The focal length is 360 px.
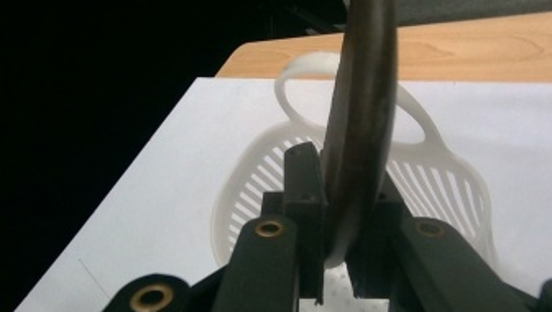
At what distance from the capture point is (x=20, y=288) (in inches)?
41.11

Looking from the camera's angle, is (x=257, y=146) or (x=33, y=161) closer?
(x=257, y=146)

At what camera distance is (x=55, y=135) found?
104.1 centimetres

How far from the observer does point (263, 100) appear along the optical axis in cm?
42.3

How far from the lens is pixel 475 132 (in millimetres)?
242

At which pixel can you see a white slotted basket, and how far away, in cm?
[250,183], 22.4 cm

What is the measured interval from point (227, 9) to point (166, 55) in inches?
12.80

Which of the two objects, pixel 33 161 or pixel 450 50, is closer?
pixel 450 50

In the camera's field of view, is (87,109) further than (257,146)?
Yes

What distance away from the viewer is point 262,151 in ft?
0.73

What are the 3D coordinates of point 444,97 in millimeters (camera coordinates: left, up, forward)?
(-133, 46, 274)

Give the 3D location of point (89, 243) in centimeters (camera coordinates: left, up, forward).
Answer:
(23.1, -10.9, 45.3)

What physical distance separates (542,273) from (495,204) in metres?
0.05

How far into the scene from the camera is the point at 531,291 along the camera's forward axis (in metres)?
0.17

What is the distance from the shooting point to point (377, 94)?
0.200 feet

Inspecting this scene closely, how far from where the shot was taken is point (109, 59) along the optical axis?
3.638ft

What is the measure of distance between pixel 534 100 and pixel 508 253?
0.11 meters

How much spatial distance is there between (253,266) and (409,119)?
10.04 inches
